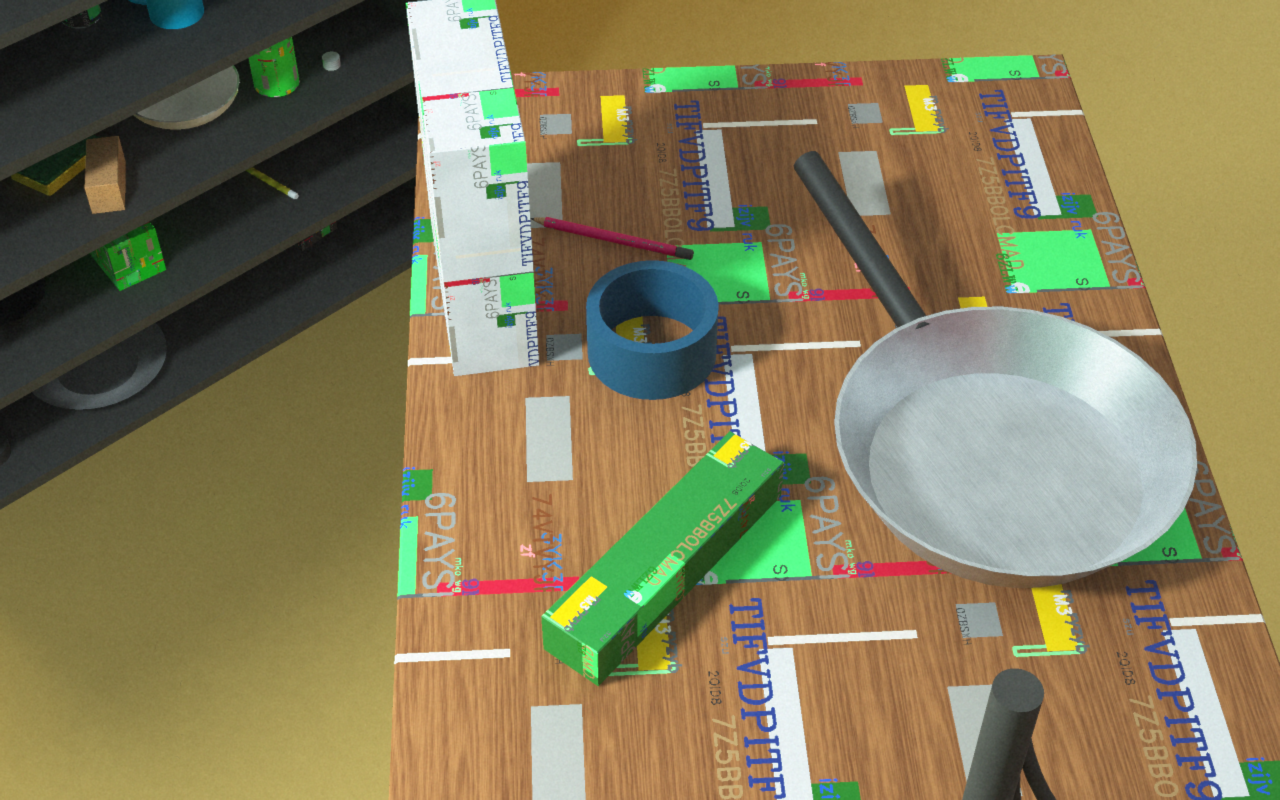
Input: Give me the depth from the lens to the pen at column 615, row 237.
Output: 138 cm
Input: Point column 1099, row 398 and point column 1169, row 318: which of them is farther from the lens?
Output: point column 1169, row 318
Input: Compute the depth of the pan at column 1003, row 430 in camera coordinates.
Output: 125 cm
